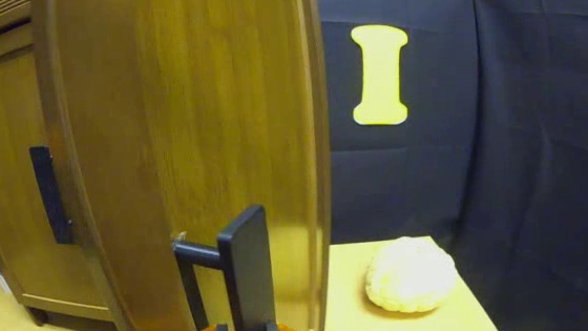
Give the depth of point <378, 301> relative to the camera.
607 mm
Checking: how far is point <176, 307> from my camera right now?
136 mm
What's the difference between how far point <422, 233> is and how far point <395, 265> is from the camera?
492 mm
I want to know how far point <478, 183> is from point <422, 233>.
278 mm
